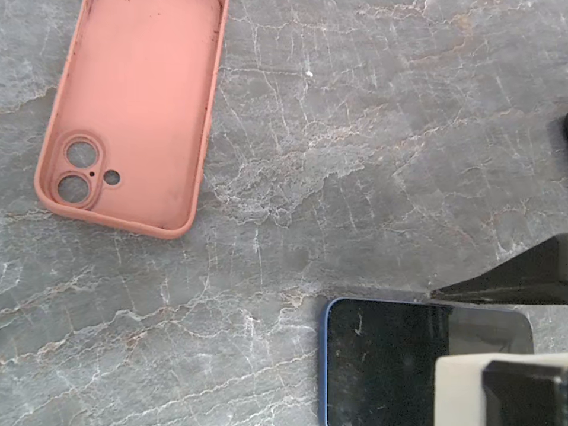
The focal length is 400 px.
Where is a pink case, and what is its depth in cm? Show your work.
Position in the image: (134, 89)
Edges: (63, 71), (213, 105)
Size in pixels = √((213 - 63)² + (105 - 71)²) = 154 px
Real size ≈ 7.8 cm
Distance = focal length · real size / size in pixels = 400 · 7.8 / 154 = 20.3 cm
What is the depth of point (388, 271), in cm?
24.0
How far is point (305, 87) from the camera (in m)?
0.247
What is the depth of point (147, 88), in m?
0.215
